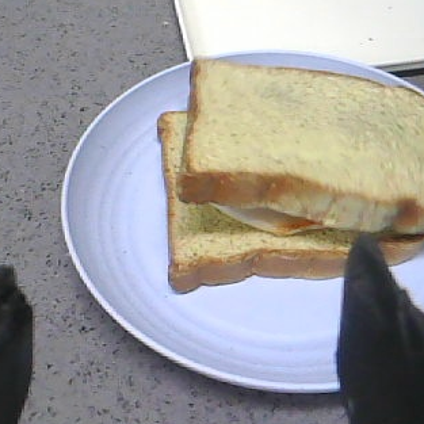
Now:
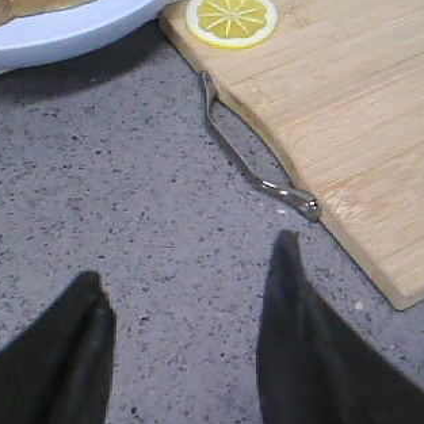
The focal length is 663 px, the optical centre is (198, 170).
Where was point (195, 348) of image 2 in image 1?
hidden
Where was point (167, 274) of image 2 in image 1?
hidden
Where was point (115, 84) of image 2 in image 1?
hidden
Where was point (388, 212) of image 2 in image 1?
out of view
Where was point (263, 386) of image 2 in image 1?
on the gripper
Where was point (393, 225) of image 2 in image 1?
out of view
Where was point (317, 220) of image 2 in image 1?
out of view
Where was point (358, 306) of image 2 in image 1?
out of view
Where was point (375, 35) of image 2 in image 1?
out of view
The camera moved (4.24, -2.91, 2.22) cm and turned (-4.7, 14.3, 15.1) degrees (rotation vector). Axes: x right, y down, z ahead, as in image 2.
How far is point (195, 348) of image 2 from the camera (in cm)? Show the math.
In image 1: hidden, so can't triangulate
Depth by eye ≈ 29.8 cm
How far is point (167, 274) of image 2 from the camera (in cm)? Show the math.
In image 1: hidden, so can't triangulate
Depth by eye ≈ 32.1 cm
